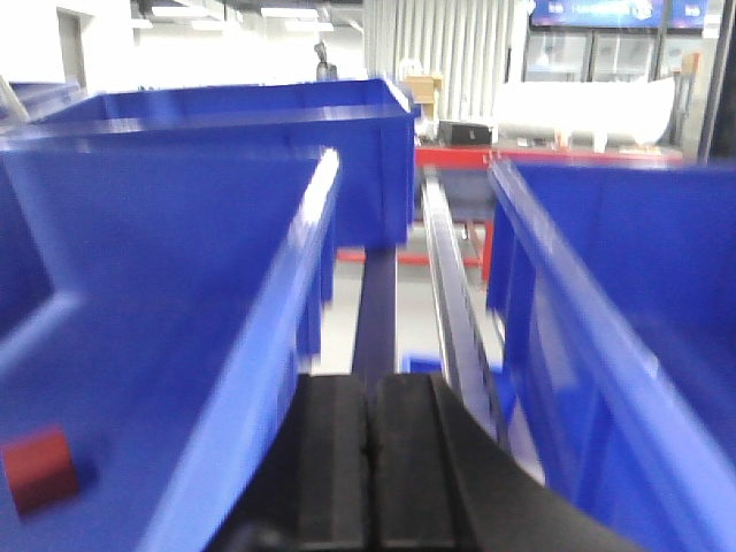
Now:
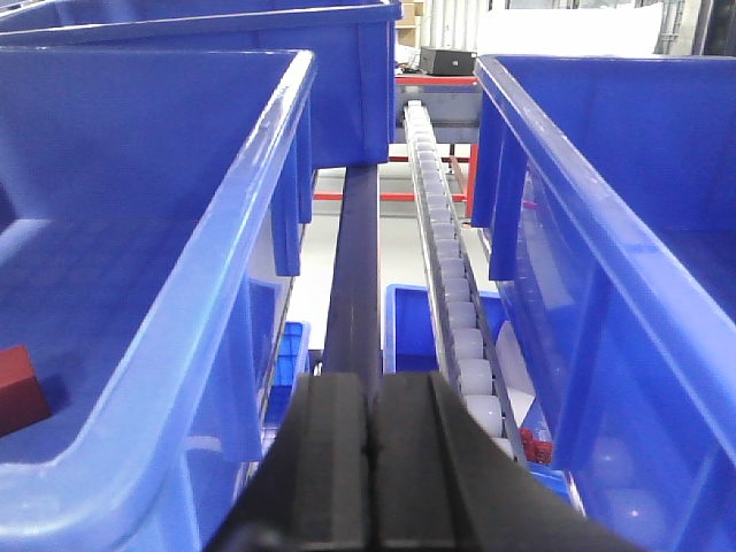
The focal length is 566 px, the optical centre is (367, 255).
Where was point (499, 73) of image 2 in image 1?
[510, 181]
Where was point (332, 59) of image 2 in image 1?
[356, 154]
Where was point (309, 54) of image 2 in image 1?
[336, 158]
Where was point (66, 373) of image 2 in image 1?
[97, 453]
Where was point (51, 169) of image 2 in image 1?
[92, 252]
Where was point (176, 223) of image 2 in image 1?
[204, 304]
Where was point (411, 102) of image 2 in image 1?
[428, 182]
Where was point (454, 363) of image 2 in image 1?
hidden
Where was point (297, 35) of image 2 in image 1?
[324, 133]
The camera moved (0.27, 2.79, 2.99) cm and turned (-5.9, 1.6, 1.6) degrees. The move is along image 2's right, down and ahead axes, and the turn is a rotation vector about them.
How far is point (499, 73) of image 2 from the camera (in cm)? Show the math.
Match in image 1: (510, 181)
Lens distortion: small
Without the rotation = (510, 181) rotated by (5.9, -1.6, -1.6) degrees = (493, 118)
Shift in y = 118 - 73 = 45 px
Pixels from centre = 118 - 255 = -137 px
Depth = (focal length × move down - pixels from centre × move ahead) / shift = (566 × 2.79 - (-137) × 2.99) / 45 = (1579.14 - (-409.63)) / 45 = 1988.77 / 45 = 44.2 cm
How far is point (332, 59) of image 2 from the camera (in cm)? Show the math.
Match in image 1: (356, 154)
Lens distortion: small
Without the rotation = (356, 154) rotated by (5.9, -1.6, -1.6) degrees = (336, 93)
Shift in y = 93 - 59 = 34 px
Pixels from centre = 93 - 255 = -162 px
Depth = (focal length × move down - pixels from centre × move ahead) / shift = (566 × 2.79 - (-162) × 2.99) / 34 = (1579.14 - (-484.38)) / 34 = 2063.52 / 34 = 60.7 cm
